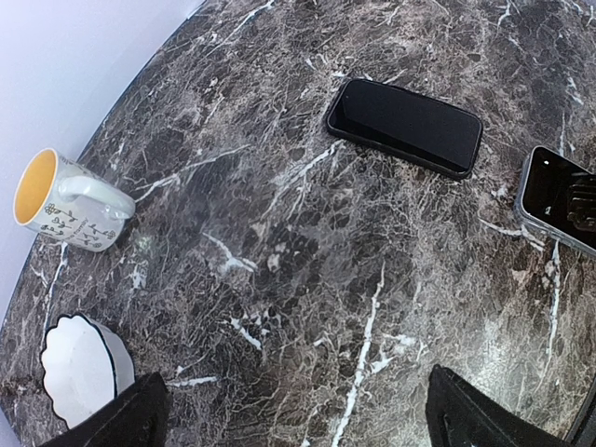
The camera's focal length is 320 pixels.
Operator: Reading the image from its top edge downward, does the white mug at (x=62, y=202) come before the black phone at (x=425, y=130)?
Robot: No
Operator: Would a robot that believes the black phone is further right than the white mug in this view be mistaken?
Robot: No
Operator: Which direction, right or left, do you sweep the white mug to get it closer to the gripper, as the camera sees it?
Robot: Right
